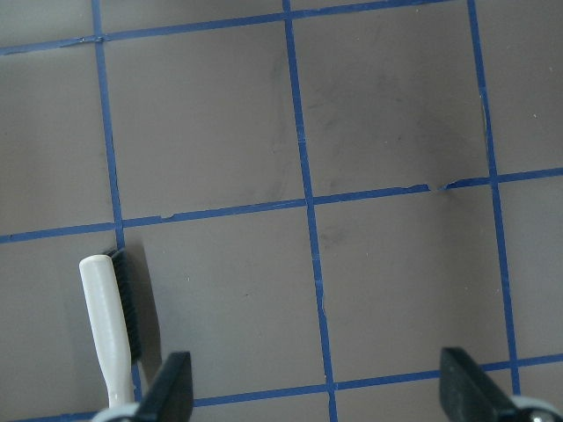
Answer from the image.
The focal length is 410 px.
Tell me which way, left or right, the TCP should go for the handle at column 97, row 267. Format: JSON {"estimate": "left"}
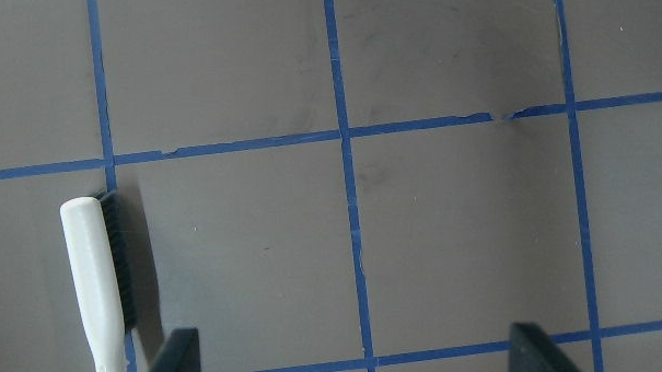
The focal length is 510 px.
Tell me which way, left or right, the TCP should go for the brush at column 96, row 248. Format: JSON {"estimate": "left"}
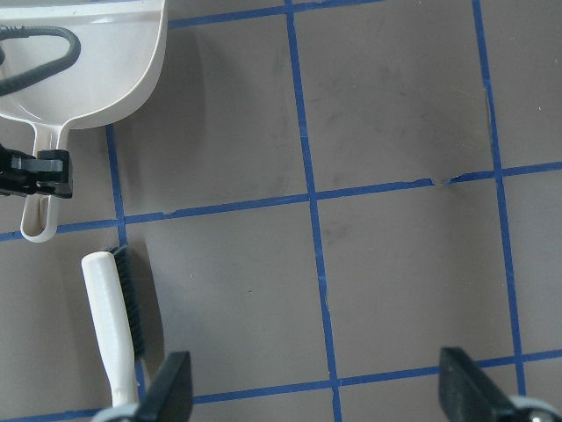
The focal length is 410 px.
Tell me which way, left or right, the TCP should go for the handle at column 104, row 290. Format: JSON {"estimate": "left"}
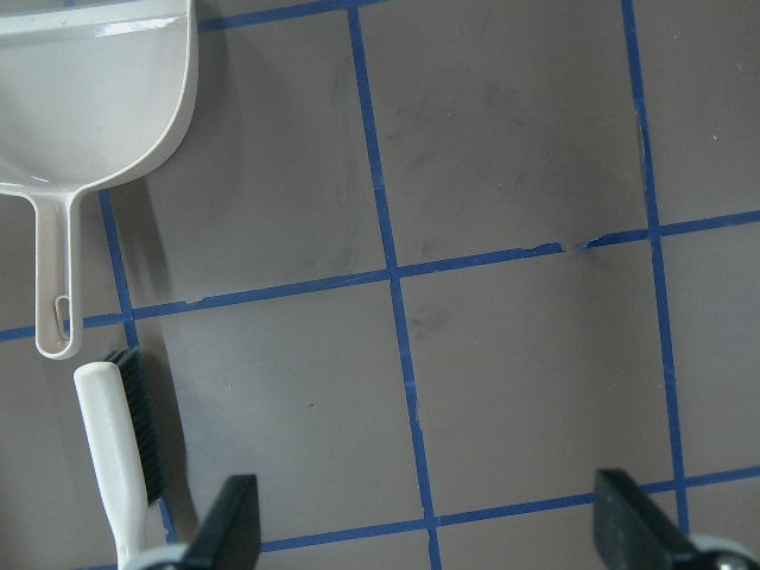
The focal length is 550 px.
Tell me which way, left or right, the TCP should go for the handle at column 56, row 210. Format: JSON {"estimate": "left"}
